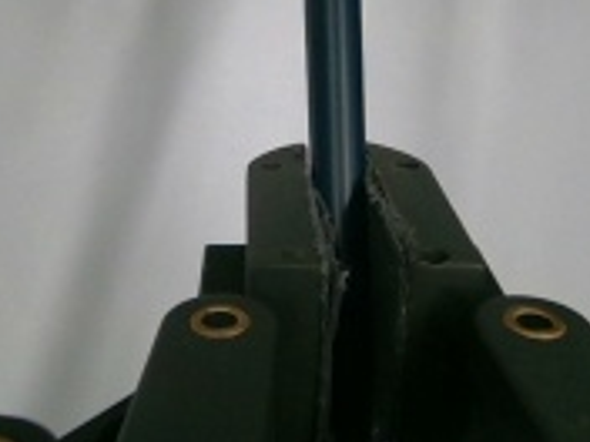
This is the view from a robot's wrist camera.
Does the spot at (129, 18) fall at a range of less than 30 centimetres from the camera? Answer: yep
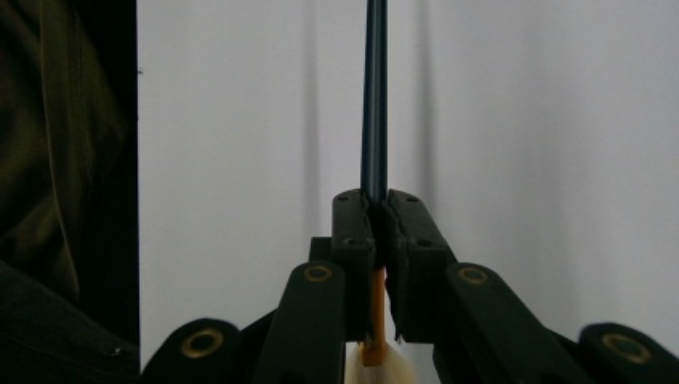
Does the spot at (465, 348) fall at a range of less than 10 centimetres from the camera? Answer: yep
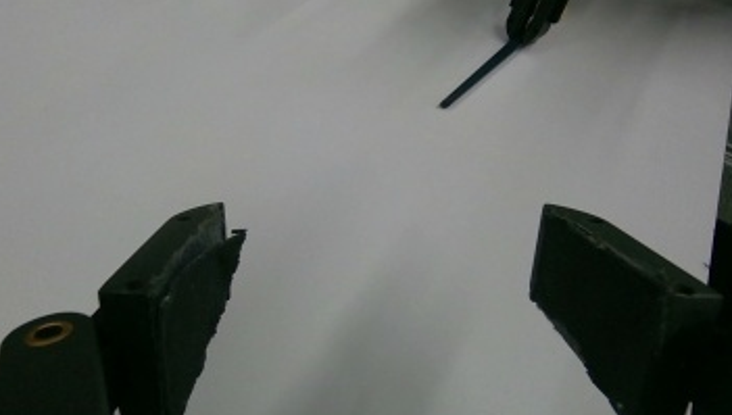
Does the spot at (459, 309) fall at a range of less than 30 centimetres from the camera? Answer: yep
